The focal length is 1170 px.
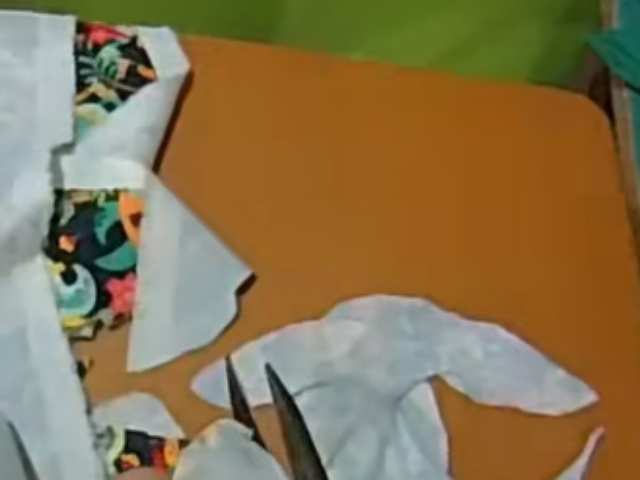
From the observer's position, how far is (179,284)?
60.3cm

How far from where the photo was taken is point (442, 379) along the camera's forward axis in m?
0.611

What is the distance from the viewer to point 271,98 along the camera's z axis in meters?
0.819

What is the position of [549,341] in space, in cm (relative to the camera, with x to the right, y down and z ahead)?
(12.5, 5.5, 68.3)

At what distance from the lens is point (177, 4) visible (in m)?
1.047

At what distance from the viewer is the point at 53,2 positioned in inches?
40.61

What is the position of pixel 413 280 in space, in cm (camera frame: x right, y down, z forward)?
(5.6, 2.5, 75.5)

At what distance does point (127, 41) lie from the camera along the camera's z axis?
67.8 centimetres

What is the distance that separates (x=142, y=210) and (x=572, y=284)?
0.248 meters

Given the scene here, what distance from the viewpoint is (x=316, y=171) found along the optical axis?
2.626 ft

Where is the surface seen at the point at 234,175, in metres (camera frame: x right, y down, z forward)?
(-0.062, -0.046, 0.835)

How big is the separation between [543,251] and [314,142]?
0.181 metres

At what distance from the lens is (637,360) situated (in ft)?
2.117

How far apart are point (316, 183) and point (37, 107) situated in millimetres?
221

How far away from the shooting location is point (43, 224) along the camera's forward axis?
596 mm

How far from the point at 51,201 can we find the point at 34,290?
0.157 ft
